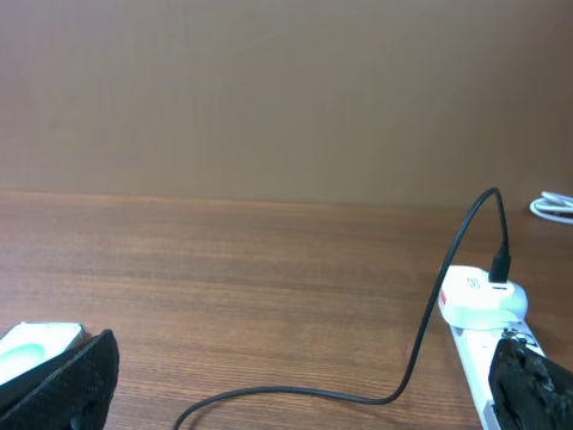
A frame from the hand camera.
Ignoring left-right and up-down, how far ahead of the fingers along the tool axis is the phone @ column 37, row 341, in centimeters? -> Approx. 19.0 centimeters.
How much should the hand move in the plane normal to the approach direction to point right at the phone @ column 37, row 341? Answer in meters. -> 0.240 meters to the left / 0.174 meters down.
